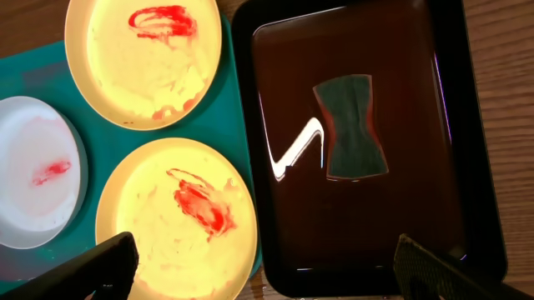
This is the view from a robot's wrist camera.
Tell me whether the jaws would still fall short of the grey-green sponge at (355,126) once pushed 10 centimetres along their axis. Yes.
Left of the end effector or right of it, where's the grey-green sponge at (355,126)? Right.
